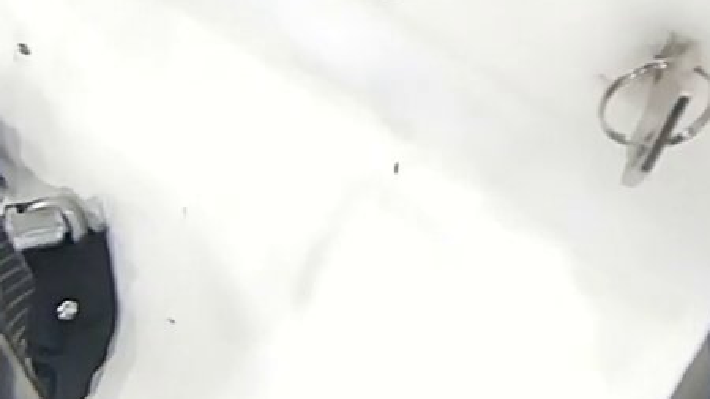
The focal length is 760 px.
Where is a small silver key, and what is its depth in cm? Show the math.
Position in the image: (653, 106)
Opposite edges: (613, 140), (709, 71)
Span in pixels = √((709 − 613)² + (140 − 71)²) = 118 px
True span ≈ 2.3 cm
Distance = focal length × true span ÷ span in pixels = 760 × 2.3 ÷ 118 = 14.8 cm
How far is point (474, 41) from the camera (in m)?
0.160
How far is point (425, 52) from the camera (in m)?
0.164
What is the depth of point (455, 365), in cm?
23.5
